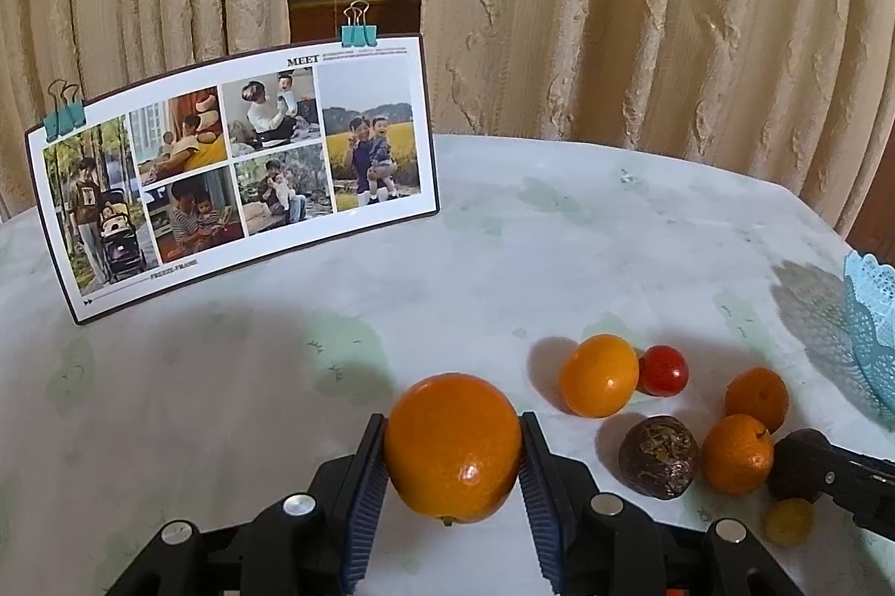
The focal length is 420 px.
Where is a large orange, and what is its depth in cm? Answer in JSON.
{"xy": [451, 435], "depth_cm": 9.5}
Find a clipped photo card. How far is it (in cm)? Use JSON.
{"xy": [196, 172], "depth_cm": 22.3}
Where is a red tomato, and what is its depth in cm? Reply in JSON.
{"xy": [664, 373], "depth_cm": 19.6}
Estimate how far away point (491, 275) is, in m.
0.272
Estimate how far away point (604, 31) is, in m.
0.533
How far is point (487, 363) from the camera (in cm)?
21.8
